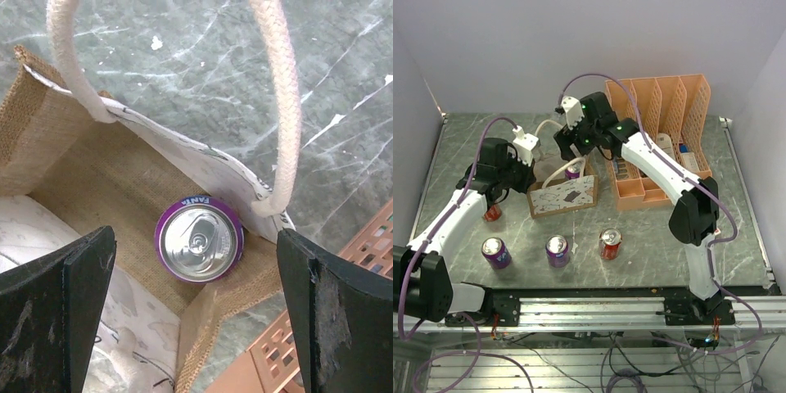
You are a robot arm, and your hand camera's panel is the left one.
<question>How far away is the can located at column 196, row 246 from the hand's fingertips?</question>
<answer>~2.9 inches.</answer>
